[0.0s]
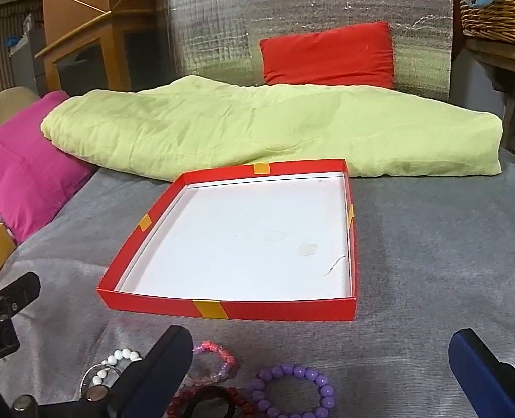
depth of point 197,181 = 50.2 cm
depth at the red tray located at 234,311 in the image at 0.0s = 25.4 cm
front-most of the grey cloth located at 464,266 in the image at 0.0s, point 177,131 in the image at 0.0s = The grey cloth located at 464,266 in the image at 0.0s
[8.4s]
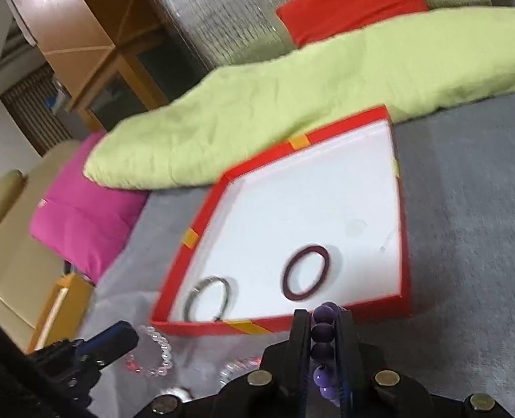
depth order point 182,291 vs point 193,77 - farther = Point 193,77
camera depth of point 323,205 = 30.6 cm
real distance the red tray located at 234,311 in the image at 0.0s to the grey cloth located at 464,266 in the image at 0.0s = 23.9 cm
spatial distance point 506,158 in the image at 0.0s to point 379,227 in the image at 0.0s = 34.2 cm
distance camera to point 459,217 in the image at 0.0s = 33.2 cm
